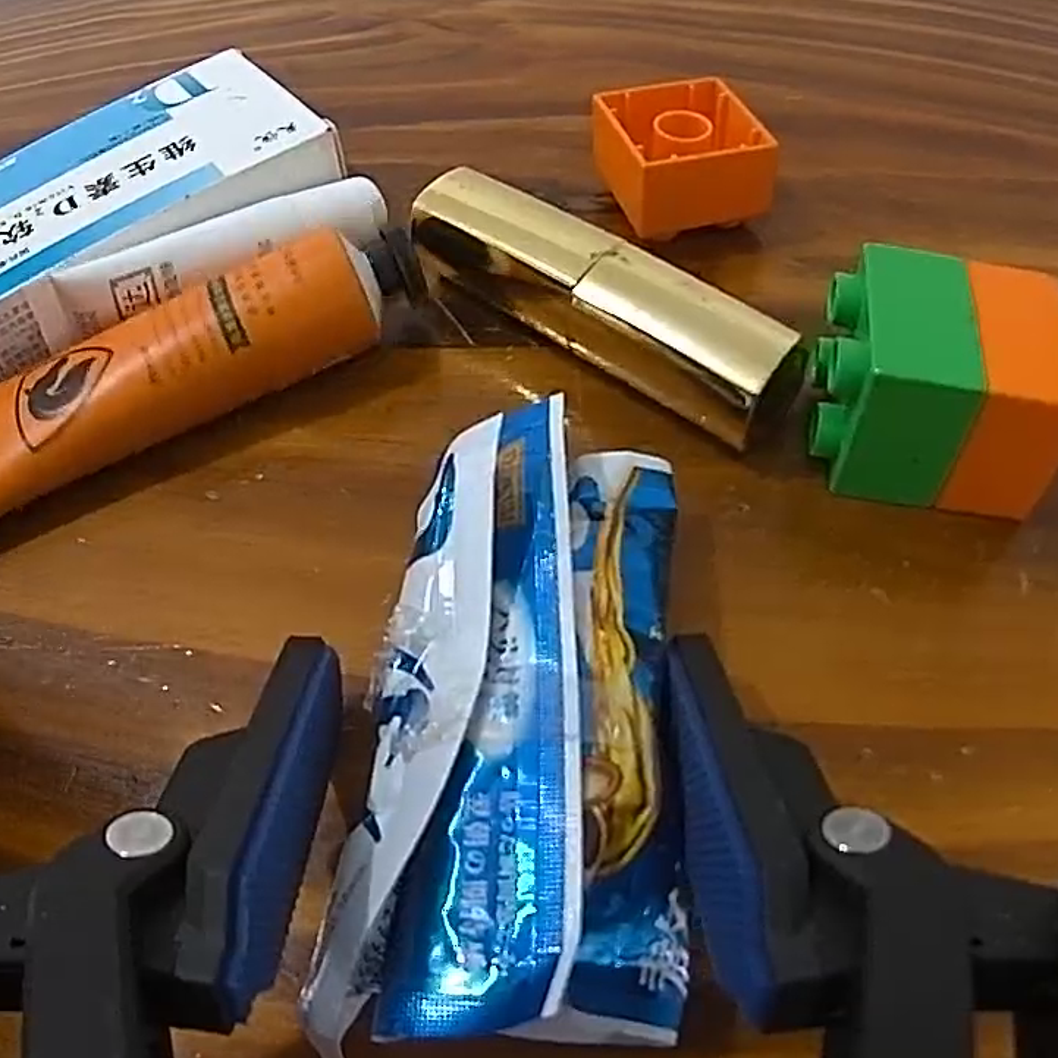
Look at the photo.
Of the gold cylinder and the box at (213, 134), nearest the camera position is the gold cylinder.
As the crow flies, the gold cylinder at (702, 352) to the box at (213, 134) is twelve centimetres.
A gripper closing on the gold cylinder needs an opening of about two centimetres.
